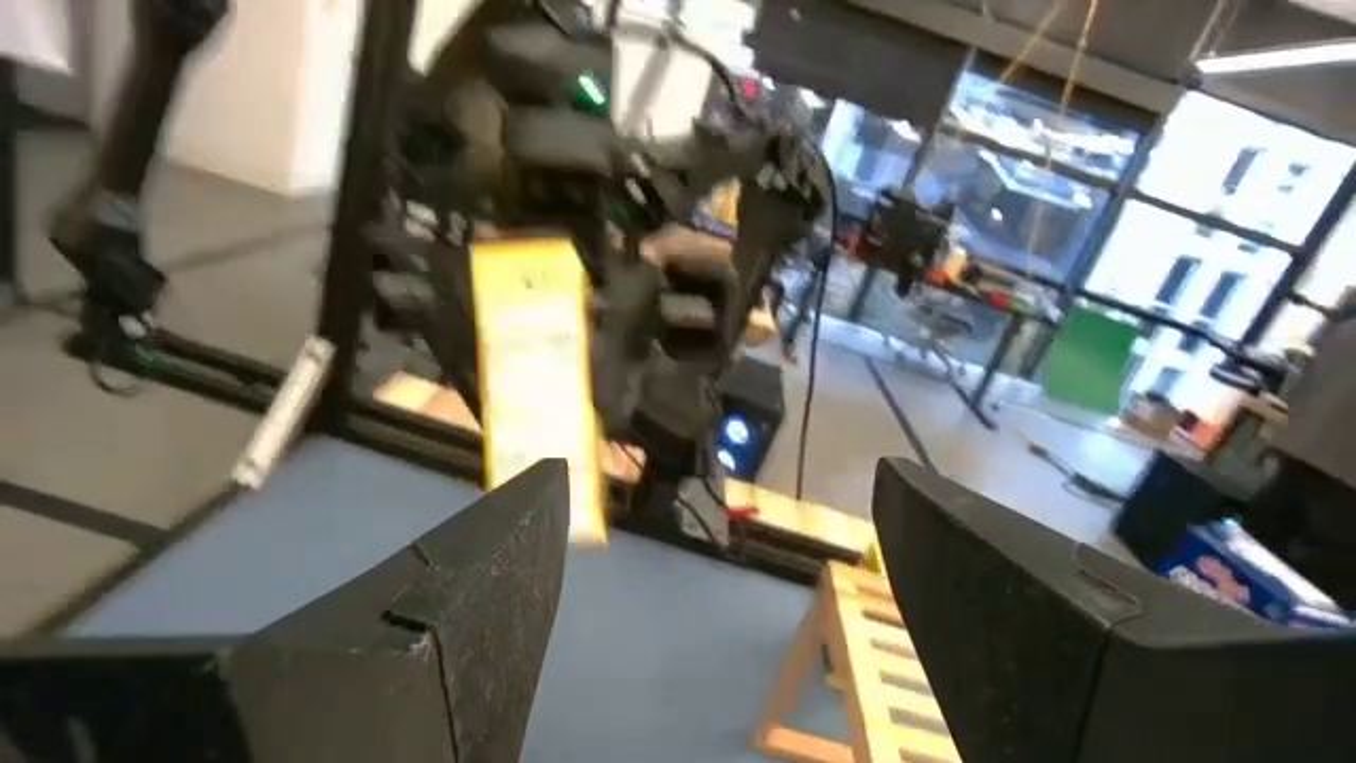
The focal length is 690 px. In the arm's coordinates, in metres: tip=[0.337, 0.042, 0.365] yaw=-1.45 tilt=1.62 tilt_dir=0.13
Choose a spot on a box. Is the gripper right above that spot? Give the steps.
Box: at (1217, 562)
Going straight down, the gripper lands: below the picture
Gap right in the picture: about 0.337 m
Gap up in the picture: about 0.240 m
Picture right, in the arm's axes = (cos(yaw), sin(yaw)) = (cos(-1.45), sin(-1.45)) = (0.121, -0.993)
Picture up, in the arm's axes = (-sin(yaw), cos(yaw)) = (0.993, 0.121)
Move = gap right * picture right + gap up * picture up = 0.337 * (0.121, -0.993) + 0.240 * (0.993, 0.121) = (0.279, -0.306) m
Target = tip + move = (0.337, 0.042) + (0.279, -0.306) = (0.616, -0.264) m
Length of the move = sqrt(0.279^2 + (-0.306)^2) = 0.414 m
Lined up (within 0.02 m)? 0.414 >= 0.02, so no
